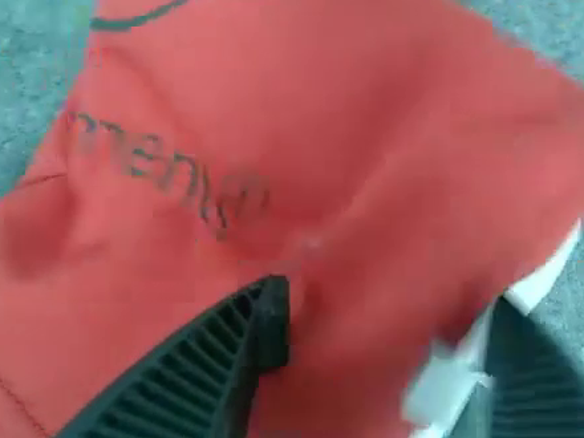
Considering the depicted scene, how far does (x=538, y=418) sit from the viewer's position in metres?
0.089

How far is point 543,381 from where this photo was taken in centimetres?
9.6

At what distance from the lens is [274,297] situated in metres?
0.125

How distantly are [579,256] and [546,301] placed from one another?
3.0 centimetres

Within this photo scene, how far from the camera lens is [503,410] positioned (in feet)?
0.302

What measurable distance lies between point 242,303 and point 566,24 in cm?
26.1

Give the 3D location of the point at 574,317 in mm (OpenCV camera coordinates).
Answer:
(141, 49, 292)

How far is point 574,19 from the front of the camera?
301 millimetres

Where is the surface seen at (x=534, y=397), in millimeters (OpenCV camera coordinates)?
(38, 28, 93)

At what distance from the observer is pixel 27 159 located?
23.2 cm

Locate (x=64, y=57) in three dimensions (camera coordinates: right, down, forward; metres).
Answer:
(-0.088, -0.063, 0.237)

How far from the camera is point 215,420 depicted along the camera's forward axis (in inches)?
3.61

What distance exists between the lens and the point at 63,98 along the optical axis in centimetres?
23.7

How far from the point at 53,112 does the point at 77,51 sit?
2.6 cm

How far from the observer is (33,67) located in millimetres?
234
